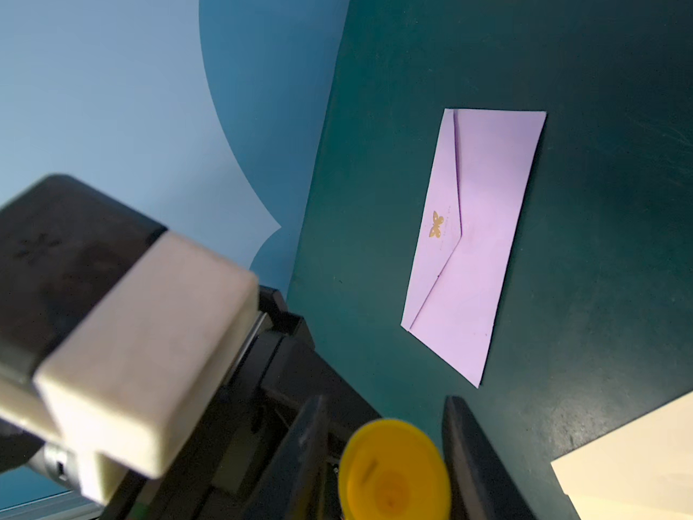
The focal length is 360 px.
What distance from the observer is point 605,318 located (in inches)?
9.11

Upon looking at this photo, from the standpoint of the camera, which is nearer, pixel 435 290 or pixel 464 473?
pixel 464 473

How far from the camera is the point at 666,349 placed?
0.671 ft

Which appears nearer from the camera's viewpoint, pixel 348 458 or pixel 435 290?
pixel 348 458

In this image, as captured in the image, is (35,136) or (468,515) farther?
(35,136)

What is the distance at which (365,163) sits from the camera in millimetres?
474

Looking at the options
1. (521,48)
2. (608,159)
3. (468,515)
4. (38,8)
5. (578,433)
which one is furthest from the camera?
(38,8)

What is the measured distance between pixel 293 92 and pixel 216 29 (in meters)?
0.130

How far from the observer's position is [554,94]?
25.7cm

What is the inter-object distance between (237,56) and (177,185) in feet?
0.639

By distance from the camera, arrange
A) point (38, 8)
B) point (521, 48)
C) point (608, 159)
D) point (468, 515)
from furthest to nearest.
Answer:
point (38, 8) > point (521, 48) > point (608, 159) > point (468, 515)

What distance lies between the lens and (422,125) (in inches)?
15.05

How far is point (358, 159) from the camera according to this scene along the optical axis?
490 mm

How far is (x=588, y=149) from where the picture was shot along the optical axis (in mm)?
238

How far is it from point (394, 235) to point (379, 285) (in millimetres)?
60

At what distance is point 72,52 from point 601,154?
0.569 metres

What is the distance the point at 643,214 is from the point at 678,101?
0.067 metres

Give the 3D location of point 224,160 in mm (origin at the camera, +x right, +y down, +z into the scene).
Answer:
(-183, -145, 554)

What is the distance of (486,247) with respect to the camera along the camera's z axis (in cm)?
31.0

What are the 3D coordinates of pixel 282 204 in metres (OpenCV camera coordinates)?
(-0.106, -0.092, 0.618)

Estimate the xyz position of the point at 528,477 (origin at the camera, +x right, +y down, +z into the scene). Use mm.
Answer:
(138, 150, 279)

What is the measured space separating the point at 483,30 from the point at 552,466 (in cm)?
34.3

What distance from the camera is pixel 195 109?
51.2cm
